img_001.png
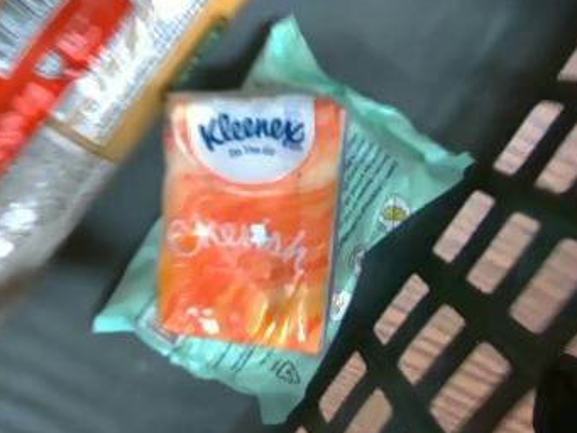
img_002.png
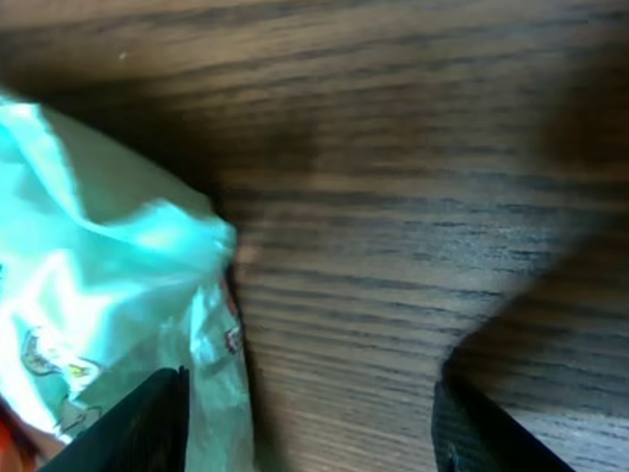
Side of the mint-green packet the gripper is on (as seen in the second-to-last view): left
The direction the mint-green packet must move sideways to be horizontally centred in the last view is right.
